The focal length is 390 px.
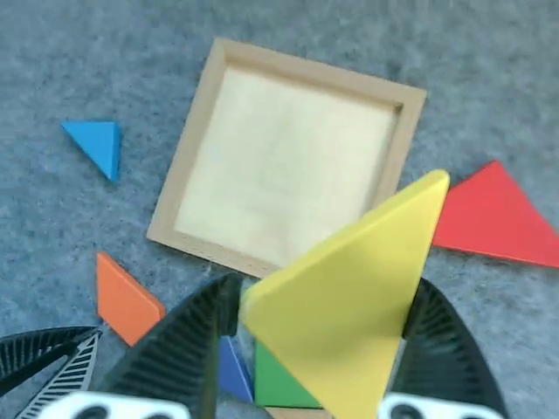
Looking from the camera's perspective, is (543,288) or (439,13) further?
(439,13)

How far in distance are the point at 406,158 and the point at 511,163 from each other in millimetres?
53

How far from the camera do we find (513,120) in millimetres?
210

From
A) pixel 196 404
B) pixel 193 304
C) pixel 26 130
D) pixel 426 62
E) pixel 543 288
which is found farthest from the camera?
pixel 26 130

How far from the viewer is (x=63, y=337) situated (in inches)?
7.63

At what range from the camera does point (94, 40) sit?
0.800ft

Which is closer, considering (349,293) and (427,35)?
(349,293)

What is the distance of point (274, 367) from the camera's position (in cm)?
20.1

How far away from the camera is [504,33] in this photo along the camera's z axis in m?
0.22

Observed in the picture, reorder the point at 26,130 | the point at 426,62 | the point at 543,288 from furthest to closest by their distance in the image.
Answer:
the point at 26,130 → the point at 426,62 → the point at 543,288

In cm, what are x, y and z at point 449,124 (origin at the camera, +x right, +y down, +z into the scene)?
(8.6, -4.6, 21.4)

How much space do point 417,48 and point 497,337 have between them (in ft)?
0.52

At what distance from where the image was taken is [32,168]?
9.42 inches

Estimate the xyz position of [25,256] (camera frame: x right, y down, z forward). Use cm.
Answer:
(-15.6, 2.7, 23.4)

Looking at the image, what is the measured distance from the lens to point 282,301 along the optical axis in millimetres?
106

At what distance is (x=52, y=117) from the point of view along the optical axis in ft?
0.79

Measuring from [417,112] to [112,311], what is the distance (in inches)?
7.69

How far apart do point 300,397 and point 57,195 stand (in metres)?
0.18

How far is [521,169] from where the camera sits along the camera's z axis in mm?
207

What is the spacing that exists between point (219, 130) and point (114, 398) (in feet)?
0.57

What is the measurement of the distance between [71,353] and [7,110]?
158 mm

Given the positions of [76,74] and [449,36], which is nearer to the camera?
[449,36]

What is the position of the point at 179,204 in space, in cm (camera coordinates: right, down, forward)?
(-6.1, -0.3, 22.0)
